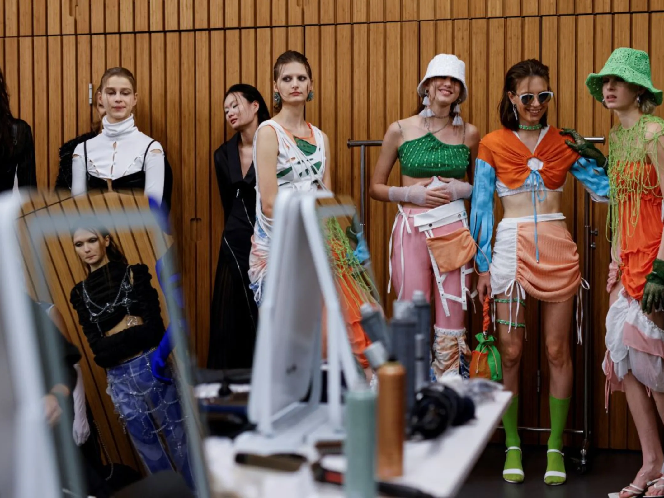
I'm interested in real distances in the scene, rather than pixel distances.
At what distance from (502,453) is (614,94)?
1.90m

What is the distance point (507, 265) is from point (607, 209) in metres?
0.98

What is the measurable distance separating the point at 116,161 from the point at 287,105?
130cm

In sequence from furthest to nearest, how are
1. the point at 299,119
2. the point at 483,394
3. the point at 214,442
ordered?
the point at 299,119 → the point at 483,394 → the point at 214,442

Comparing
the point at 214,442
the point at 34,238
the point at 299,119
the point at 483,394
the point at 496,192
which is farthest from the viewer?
the point at 496,192

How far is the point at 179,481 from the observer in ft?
4.72

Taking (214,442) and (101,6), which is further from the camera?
(101,6)

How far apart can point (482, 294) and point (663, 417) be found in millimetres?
942

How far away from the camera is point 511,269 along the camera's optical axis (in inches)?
155

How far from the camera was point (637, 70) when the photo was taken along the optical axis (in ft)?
12.3

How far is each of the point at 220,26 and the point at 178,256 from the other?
3.79 meters

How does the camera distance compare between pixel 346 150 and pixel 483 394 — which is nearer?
pixel 483 394

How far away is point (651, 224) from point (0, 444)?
3.13 meters

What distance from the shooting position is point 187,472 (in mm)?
1463

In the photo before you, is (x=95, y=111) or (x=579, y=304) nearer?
(x=579, y=304)

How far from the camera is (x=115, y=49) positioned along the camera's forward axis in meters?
5.13

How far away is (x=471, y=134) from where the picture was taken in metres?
4.14

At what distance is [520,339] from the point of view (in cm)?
400

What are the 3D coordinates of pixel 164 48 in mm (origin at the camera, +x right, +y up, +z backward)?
(-995, 1192, -5085)

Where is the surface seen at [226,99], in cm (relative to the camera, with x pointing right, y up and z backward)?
(-57, 81, -463)

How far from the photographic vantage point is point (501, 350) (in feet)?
13.3

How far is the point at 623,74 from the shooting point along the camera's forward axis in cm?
366

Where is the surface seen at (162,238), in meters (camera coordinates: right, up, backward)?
(-0.28, 0.02, -1.42)
